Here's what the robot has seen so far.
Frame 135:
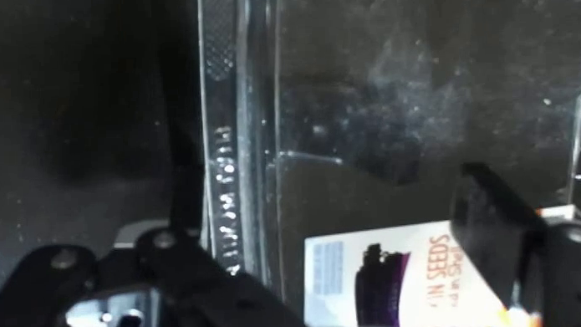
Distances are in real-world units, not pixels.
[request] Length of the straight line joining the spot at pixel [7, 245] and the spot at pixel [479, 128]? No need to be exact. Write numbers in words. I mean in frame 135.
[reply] one hundred thirty-nine millimetres
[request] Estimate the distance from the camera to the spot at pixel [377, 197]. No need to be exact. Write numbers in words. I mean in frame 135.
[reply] one hundred eighty-nine millimetres
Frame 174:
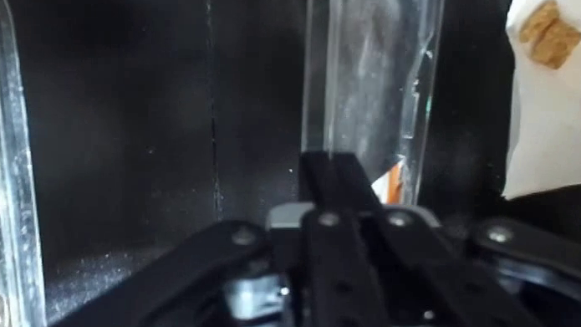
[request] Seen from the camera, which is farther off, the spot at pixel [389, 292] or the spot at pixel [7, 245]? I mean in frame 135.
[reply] the spot at pixel [389, 292]
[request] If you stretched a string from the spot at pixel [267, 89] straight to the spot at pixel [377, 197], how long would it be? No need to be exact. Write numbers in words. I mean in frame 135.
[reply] fifty millimetres
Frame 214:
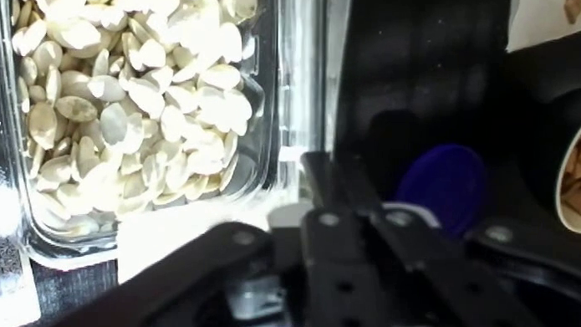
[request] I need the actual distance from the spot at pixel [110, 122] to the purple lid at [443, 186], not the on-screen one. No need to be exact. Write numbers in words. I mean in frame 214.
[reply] two hundred ninety-four millimetres
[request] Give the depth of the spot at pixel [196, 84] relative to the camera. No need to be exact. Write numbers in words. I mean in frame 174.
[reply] two hundred forty-seven millimetres
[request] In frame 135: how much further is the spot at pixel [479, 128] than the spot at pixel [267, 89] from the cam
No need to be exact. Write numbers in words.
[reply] twenty-five millimetres
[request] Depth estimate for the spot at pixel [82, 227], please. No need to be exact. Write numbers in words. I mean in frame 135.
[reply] one hundred sixty-four millimetres
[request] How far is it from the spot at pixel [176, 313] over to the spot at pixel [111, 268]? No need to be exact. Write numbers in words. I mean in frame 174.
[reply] one hundred seventy-seven millimetres
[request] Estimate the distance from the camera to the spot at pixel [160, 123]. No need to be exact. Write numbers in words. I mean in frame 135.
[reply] one hundred sixty millimetres
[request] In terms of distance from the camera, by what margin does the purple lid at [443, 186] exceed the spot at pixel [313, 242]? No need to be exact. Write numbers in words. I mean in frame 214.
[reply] three hundred seventy-four millimetres
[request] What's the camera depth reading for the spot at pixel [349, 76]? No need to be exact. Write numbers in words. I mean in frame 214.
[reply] four hundred twelve millimetres
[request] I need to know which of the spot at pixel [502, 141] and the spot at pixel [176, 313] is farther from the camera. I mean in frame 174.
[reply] the spot at pixel [502, 141]
